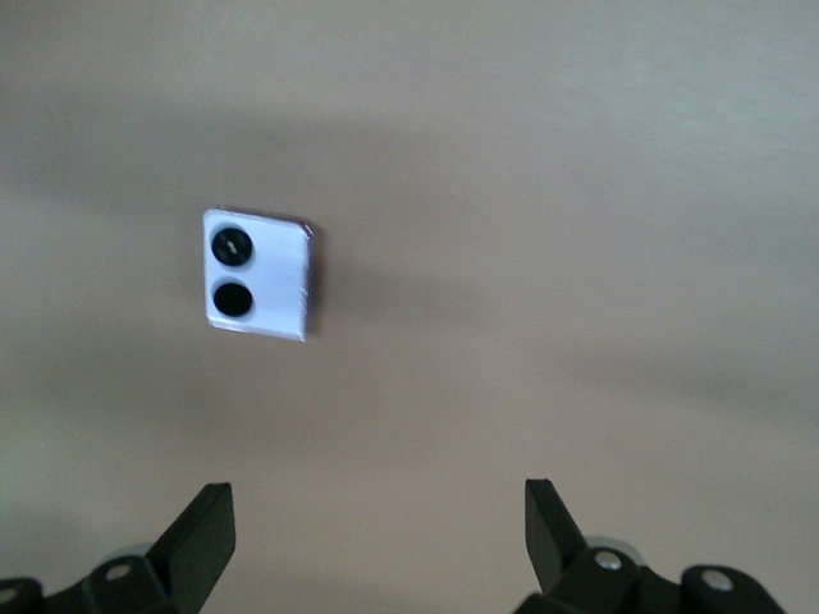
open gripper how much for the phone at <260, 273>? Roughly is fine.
7 cm
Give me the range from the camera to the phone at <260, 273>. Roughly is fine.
33 cm
